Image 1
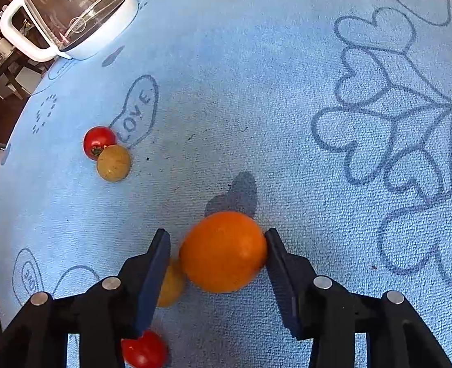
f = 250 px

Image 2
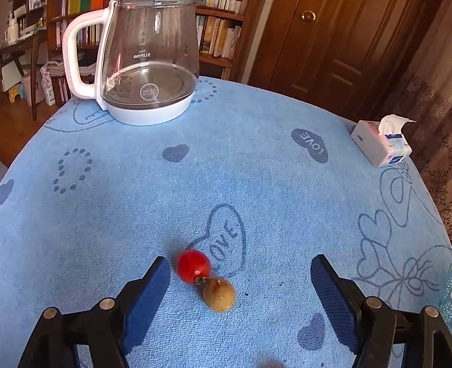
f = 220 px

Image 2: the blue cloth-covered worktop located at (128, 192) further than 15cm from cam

Yes

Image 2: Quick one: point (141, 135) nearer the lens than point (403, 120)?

Yes

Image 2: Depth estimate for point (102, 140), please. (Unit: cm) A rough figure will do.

25cm

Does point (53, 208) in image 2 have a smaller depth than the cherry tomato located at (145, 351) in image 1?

No

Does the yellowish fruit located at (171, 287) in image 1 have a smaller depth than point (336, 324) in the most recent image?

No

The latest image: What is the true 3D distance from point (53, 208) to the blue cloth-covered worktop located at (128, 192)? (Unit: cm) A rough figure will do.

9cm

